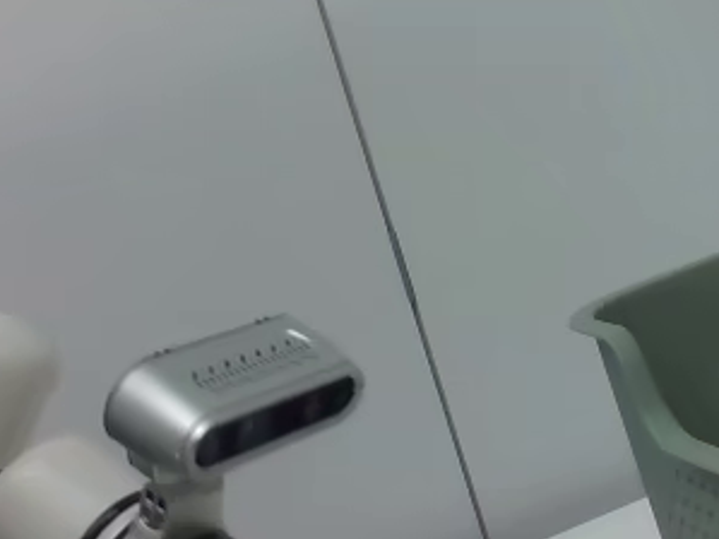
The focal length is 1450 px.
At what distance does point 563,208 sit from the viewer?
0.95 meters

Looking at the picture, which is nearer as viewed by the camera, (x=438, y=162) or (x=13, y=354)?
(x=13, y=354)

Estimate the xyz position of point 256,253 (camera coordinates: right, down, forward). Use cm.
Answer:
(-6.4, -1.0, 90.9)

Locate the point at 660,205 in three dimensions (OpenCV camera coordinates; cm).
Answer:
(20.1, -4.2, 96.0)

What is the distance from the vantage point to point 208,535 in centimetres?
57.7

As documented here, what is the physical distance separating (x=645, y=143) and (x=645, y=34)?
72 mm

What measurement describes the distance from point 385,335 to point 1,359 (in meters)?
0.35

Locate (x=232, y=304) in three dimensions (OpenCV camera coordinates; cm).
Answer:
(-7.8, 2.1, 90.9)

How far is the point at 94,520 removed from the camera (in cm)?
58.3

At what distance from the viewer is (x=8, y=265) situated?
2.884 feet

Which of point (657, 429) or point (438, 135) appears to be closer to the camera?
point (657, 429)

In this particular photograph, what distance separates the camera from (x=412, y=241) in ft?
3.05

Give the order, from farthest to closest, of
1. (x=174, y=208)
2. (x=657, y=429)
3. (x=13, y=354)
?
(x=174, y=208), (x=13, y=354), (x=657, y=429)

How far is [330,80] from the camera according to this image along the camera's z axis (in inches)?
35.76

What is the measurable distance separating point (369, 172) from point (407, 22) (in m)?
0.10

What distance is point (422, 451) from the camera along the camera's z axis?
3.095ft

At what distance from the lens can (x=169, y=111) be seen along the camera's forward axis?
89.0 centimetres

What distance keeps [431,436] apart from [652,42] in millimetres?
297

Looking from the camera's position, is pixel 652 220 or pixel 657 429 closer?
pixel 657 429

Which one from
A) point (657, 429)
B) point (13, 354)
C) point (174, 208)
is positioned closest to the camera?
point (657, 429)

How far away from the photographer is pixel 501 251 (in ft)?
3.09

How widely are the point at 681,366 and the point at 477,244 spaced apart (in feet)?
1.17

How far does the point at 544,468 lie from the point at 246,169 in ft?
0.91
